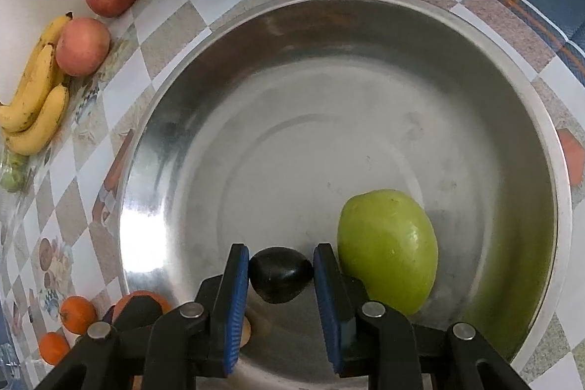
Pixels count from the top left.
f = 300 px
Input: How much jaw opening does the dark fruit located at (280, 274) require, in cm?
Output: About 2.4 cm, judging by the image.
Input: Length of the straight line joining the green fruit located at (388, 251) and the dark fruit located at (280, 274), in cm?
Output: It's about 4.2 cm.
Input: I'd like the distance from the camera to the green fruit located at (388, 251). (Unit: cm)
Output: About 9.8 cm from the camera.
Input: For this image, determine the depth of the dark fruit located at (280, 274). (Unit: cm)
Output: 11.3 cm from the camera.
